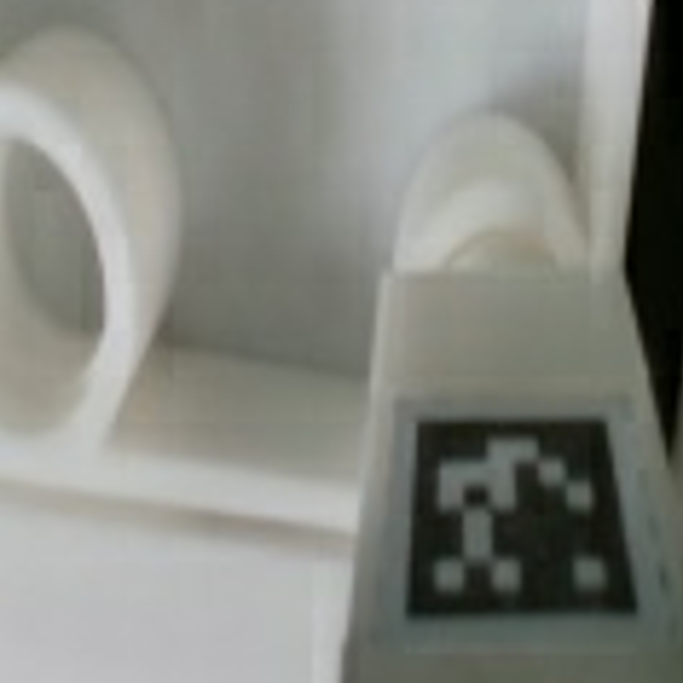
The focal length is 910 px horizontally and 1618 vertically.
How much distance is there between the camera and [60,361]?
0.161m

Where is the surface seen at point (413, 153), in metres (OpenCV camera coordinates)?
(0.012, -0.018, 0.158)

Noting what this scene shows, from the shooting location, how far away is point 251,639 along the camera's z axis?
14.3 cm

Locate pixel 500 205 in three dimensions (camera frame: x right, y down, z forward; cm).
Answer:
(2.1, -1.0, 11.8)

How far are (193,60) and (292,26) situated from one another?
1.7cm

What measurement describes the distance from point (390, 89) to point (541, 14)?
0.088ft

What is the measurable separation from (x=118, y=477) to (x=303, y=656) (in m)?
0.032

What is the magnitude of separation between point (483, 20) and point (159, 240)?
2.23 inches

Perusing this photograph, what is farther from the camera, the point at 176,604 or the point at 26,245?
the point at 26,245

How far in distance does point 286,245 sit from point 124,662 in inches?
1.86

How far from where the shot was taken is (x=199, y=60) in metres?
0.159

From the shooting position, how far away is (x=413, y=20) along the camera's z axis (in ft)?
0.506

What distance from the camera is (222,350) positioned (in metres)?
0.167

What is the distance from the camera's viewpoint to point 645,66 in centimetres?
14.9

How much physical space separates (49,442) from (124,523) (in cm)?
1.3

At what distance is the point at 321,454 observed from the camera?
149 mm

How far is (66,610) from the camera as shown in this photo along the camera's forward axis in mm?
145

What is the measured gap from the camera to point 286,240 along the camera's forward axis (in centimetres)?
16.3

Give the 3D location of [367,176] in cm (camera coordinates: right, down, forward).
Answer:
(0.5, -1.6, 16.0)

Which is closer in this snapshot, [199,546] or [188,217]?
[199,546]

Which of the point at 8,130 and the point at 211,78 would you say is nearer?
the point at 8,130
